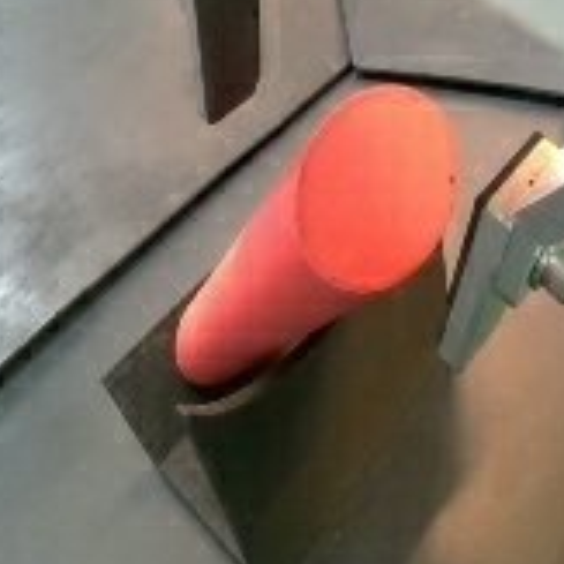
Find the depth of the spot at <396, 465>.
~21cm.
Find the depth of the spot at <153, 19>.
~44cm.
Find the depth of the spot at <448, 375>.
~23cm.
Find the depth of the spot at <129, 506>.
~25cm.
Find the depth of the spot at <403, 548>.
~19cm.
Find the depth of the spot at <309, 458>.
~19cm.
